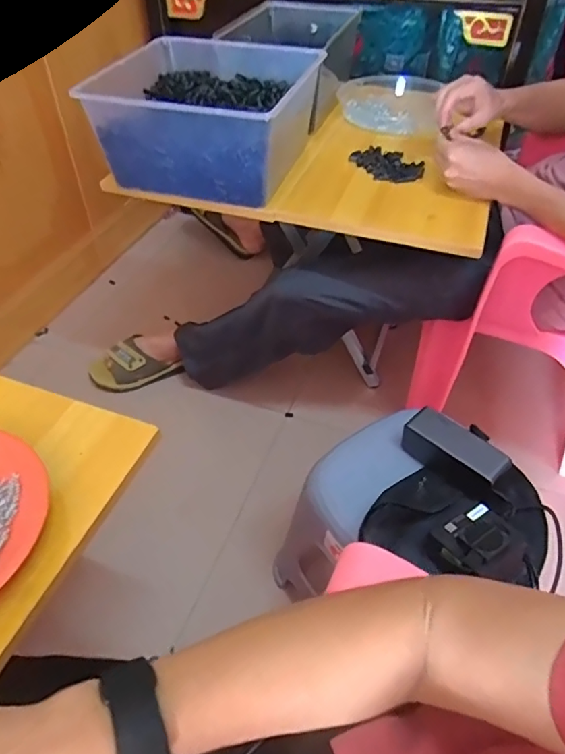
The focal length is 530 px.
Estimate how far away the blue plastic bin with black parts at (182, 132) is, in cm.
83.3
